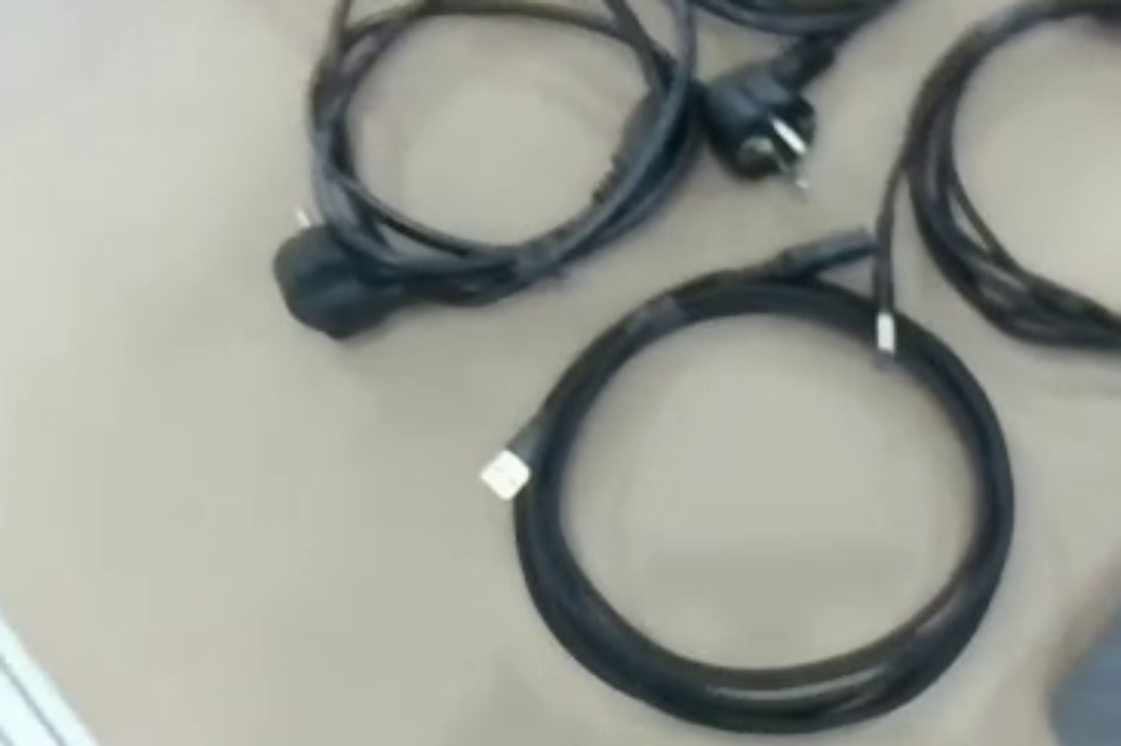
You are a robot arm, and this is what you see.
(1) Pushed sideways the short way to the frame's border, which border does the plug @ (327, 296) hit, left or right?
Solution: left
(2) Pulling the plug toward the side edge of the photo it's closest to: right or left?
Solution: left
